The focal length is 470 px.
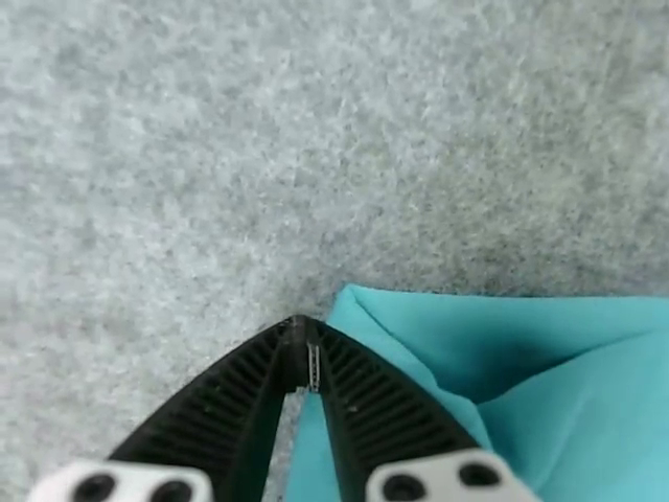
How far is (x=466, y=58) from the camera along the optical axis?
10.6 cm

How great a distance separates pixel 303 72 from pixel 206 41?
2.2cm

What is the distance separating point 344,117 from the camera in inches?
4.26

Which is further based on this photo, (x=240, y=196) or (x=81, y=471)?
(x=240, y=196)

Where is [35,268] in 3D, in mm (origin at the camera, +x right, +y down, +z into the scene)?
(-69, 5, 114)

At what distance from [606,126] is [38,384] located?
153mm

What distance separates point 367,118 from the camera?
10.9 cm

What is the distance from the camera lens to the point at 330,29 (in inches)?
4.06

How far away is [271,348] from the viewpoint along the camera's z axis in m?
0.115

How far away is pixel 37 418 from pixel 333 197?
9.7 centimetres

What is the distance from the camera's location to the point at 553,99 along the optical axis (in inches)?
4.29

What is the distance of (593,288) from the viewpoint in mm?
122

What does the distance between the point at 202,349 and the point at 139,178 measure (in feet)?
0.150

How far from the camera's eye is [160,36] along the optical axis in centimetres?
10.1

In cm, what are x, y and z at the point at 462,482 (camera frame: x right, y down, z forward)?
(2.2, 3.7, 7.5)

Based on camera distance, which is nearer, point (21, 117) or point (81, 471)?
point (81, 471)

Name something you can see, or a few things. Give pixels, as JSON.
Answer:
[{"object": "teal shirt", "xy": [490, 365]}]
